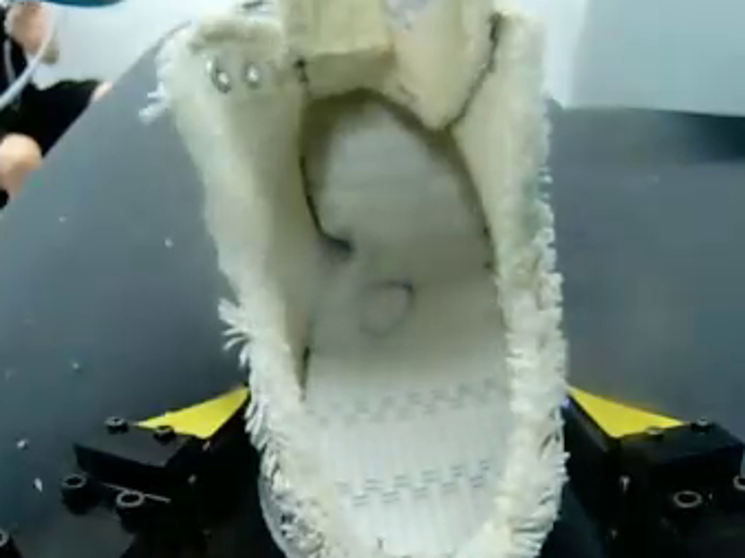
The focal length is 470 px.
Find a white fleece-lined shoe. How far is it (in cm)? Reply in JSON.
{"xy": [380, 327], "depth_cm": 12.4}
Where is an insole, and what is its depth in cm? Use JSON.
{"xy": [404, 373], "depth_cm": 11.3}
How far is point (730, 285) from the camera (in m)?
0.179
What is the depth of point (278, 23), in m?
0.126
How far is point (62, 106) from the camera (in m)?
1.002
